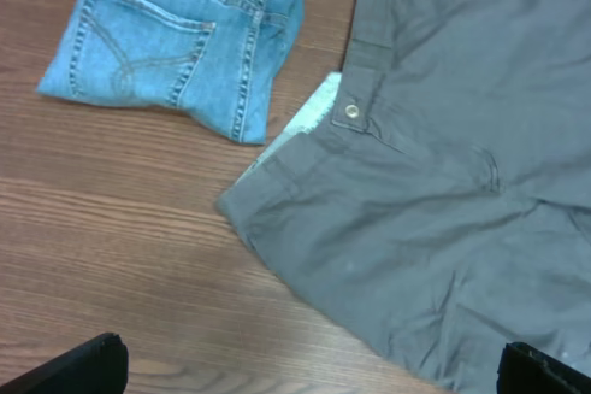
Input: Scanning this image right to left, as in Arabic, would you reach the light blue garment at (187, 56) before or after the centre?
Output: After.
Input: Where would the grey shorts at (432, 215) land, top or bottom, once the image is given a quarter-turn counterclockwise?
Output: Top.
